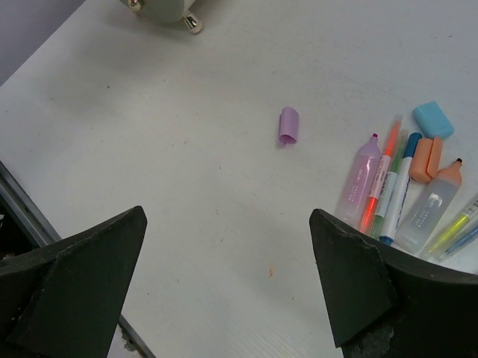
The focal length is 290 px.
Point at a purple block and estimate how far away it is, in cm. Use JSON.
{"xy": [289, 125], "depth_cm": 33.4}
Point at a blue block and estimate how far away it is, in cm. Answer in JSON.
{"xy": [433, 119], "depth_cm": 29.1}
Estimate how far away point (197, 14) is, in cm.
48.6
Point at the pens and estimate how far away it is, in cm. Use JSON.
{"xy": [388, 187], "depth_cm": 28.9}
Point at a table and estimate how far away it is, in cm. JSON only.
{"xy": [186, 149], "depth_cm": 38.6}
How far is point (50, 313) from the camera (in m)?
0.08
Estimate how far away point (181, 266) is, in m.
0.33
